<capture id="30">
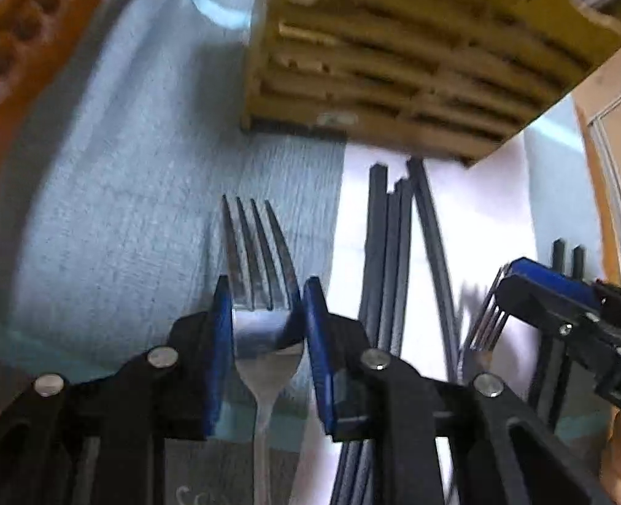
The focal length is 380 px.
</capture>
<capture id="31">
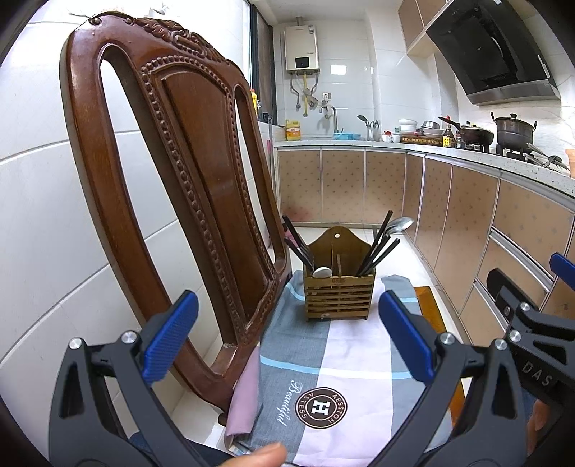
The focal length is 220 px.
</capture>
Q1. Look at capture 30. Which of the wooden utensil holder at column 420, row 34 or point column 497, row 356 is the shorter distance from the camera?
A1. the wooden utensil holder at column 420, row 34

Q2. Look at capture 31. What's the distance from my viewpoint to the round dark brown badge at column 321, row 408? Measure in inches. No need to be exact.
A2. about 10 in

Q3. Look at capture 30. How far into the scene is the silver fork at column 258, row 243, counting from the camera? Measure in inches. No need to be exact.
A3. about 5 in

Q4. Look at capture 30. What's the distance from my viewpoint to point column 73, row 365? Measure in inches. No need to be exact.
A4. about 5 in

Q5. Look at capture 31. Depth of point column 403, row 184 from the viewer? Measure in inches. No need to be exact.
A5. about 70 in

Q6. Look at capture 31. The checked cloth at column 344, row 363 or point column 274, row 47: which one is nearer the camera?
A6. the checked cloth at column 344, row 363

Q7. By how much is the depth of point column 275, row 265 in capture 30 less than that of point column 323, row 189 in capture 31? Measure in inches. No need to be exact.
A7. 72 in

